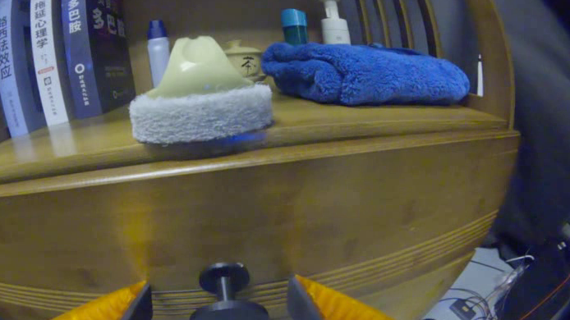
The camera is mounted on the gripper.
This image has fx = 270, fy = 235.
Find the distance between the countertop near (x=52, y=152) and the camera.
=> about 0.111 m
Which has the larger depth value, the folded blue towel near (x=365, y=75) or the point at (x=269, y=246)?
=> the folded blue towel near (x=365, y=75)
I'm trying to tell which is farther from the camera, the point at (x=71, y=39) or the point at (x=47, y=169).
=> the point at (x=71, y=39)
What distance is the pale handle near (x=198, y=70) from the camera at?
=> about 0.110 m
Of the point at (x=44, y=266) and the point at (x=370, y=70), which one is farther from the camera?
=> the point at (x=370, y=70)
